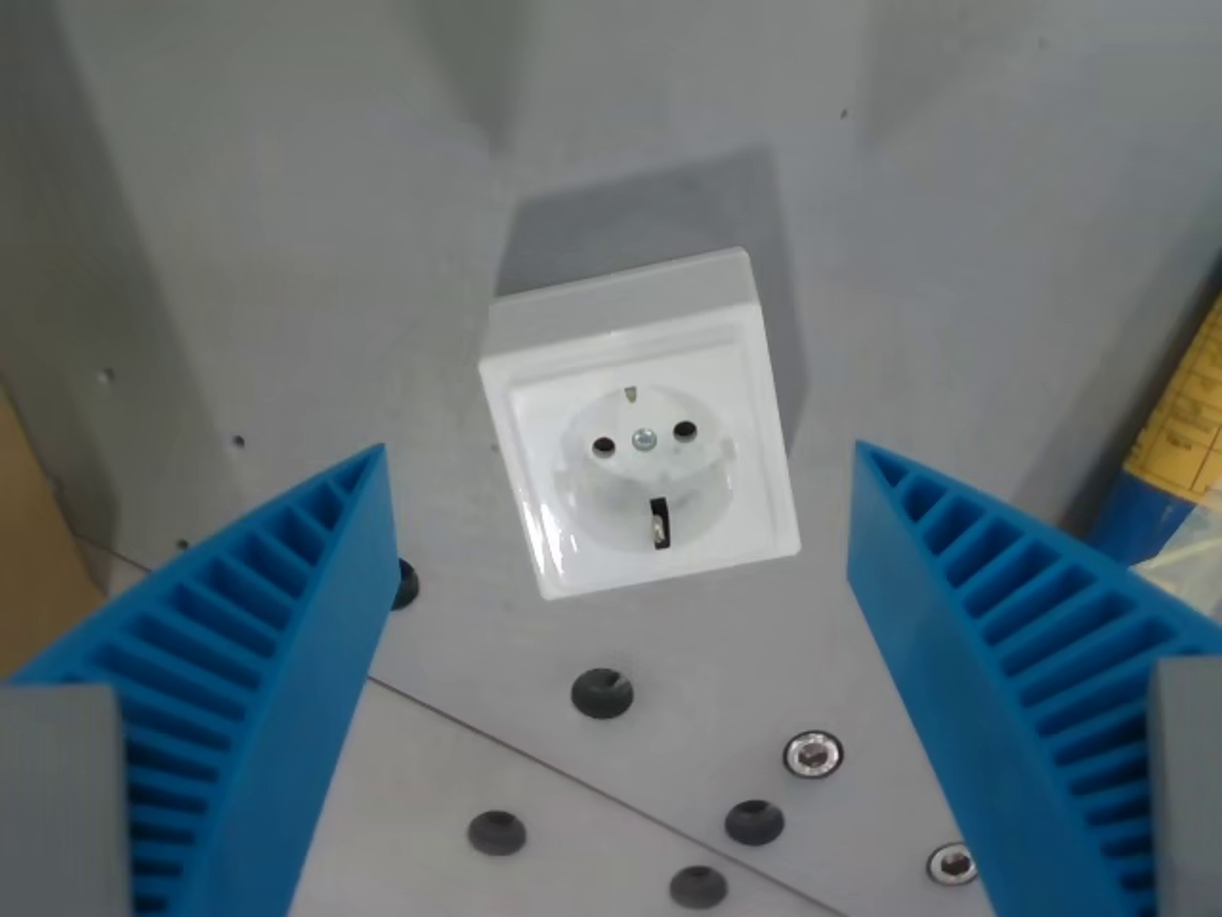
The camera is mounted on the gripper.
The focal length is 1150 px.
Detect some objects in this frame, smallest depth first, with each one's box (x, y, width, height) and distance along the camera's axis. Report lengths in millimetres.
white power socket: [479, 248, 321, 350]; 259 mm
blue and yellow object: [1086, 300, 136, 265]; 277 mm
brown cardboard piece: [0, 388, 101, 290]; 296 mm
silver hex socket screw: [785, 730, 59, 49]; 342 mm
silver hex socket screw: [928, 842, 50, 44]; 357 mm

